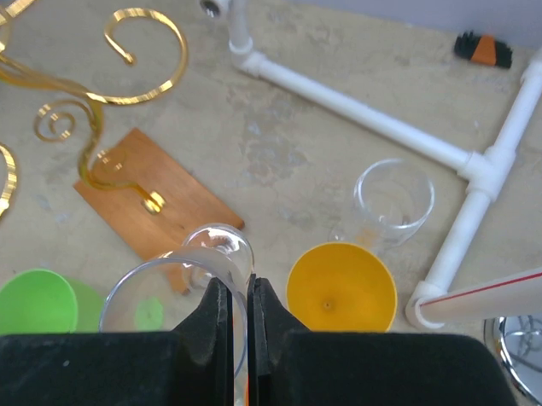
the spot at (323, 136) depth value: 514 millimetres
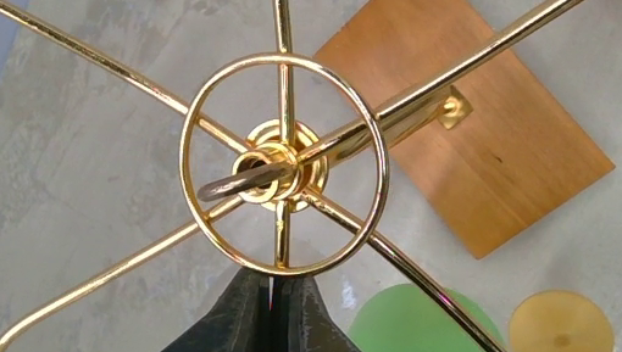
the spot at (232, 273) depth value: 506 millimetres
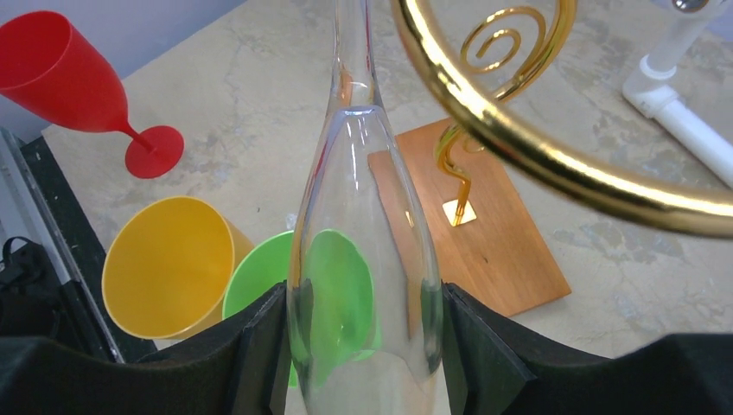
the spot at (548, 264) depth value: 336 millimetres
